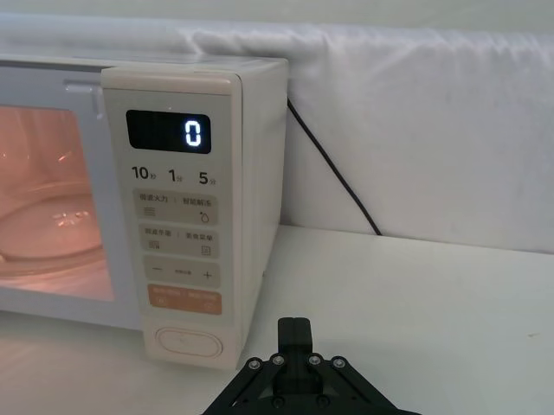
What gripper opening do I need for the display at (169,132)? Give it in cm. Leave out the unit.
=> 2.3
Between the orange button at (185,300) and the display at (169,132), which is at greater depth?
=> orange button
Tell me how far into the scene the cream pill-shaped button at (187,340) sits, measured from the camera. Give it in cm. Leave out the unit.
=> 28.5
